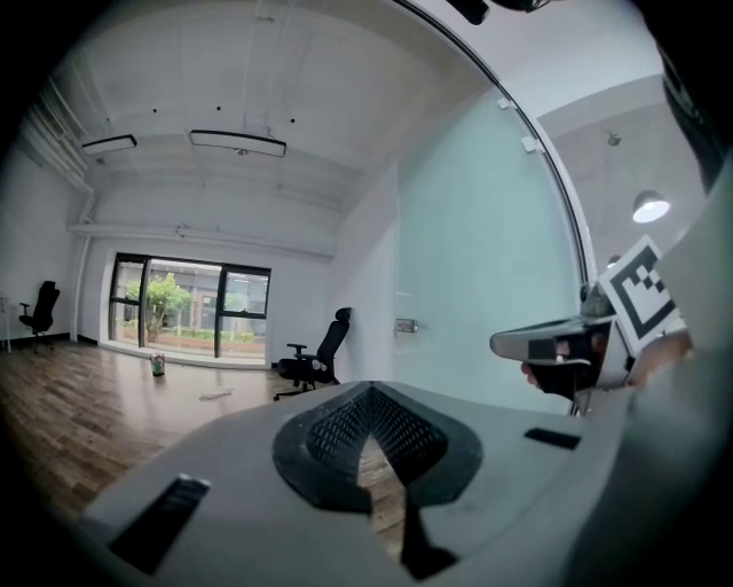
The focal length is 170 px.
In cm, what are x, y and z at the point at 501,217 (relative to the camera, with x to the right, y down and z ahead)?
(55.5, -32.2, 58.3)

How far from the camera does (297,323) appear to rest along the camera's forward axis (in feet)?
9.748

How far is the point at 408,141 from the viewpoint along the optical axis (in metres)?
1.257

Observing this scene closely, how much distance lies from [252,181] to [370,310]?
10.565 feet

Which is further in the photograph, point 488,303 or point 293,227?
point 293,227

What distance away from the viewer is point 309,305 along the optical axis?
3081 millimetres

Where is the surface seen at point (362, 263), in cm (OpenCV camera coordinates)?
(-6.4, -34.9, 192.2)

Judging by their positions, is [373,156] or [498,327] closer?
[498,327]

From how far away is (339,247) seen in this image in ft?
9.018

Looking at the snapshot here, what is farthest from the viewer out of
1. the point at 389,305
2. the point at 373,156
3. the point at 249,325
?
the point at 249,325

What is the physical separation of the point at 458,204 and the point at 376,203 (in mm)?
1181

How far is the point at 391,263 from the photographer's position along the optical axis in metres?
1.413

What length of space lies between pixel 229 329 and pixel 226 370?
770mm

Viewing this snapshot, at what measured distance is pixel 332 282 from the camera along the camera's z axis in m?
2.881

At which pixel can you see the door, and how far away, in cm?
(481,263), 66.6 cm

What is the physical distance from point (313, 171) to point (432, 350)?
3123mm

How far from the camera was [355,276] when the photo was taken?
6.802ft

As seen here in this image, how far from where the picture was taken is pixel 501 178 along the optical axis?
1.845ft
